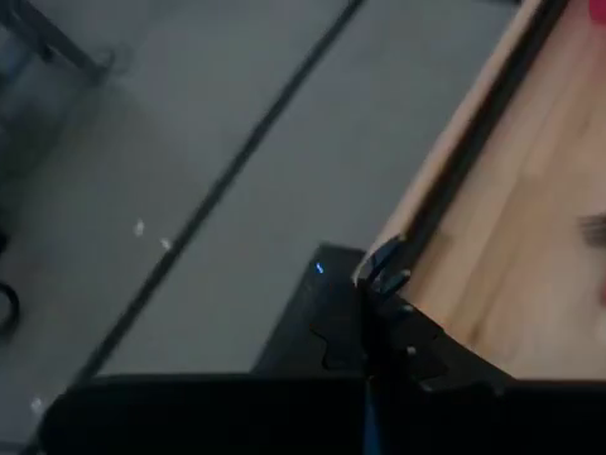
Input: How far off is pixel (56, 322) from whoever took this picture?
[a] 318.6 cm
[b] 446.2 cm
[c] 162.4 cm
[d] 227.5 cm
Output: [c]
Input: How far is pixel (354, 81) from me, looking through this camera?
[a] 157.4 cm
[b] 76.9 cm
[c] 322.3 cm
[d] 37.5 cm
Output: [a]
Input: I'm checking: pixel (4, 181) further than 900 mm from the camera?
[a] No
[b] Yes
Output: [b]
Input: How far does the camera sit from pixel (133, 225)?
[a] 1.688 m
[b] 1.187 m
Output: [a]
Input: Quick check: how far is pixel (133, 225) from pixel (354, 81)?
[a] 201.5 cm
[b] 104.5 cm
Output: [b]
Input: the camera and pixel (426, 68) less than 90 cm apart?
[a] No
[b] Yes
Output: [a]
